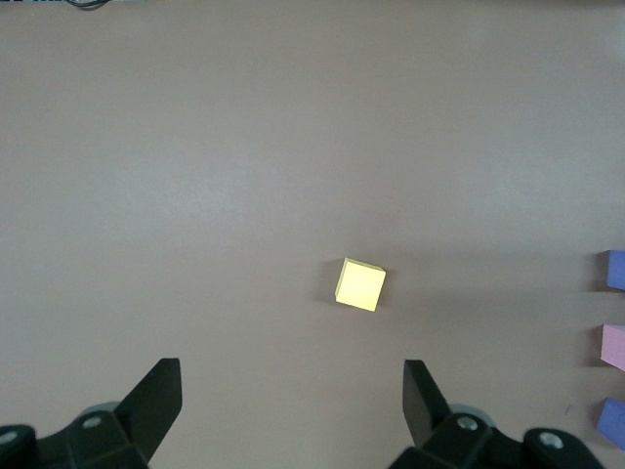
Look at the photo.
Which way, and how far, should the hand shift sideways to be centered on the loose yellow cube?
Right: 77 mm
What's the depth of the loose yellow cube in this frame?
Approximately 569 mm
